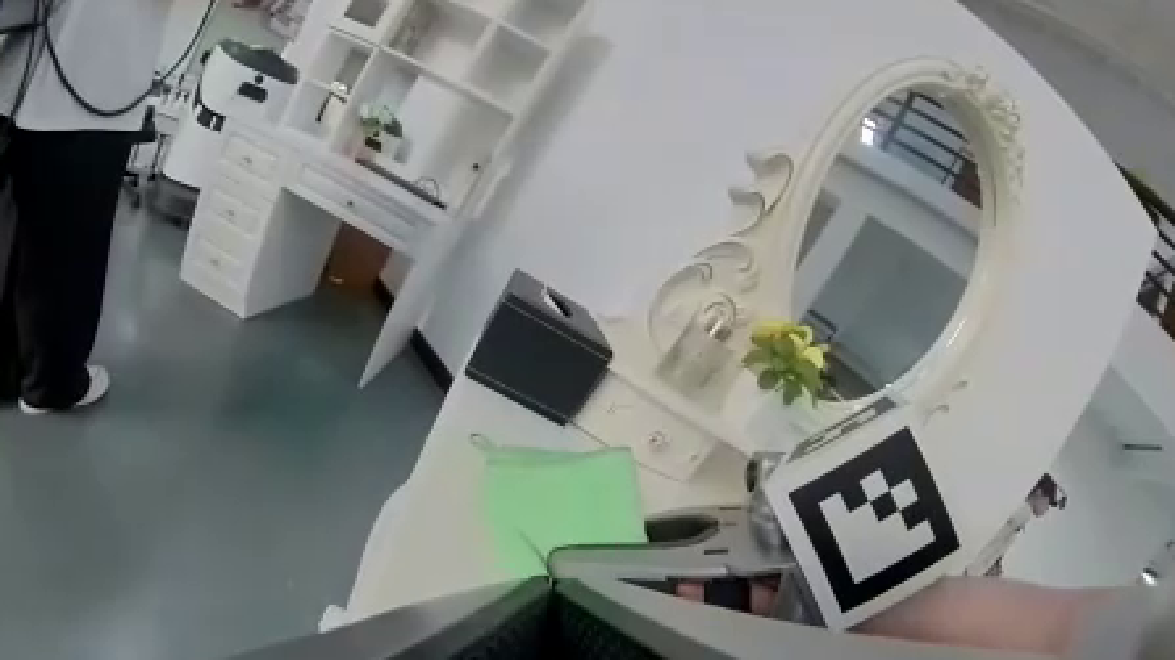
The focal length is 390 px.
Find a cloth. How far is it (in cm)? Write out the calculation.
Pixel: (569, 500)
Edges: (488, 509), (637, 478)
Size in pixels = √((637 - 488)² + (509 - 478)²) = 152 px
Physical size ≈ 9.1 cm
Distance = focal length · physical size / size in pixels = 390 · 9.1 / 152 = 23.3 cm
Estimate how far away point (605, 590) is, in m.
0.097
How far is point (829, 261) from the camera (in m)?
2.641
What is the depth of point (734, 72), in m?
1.186
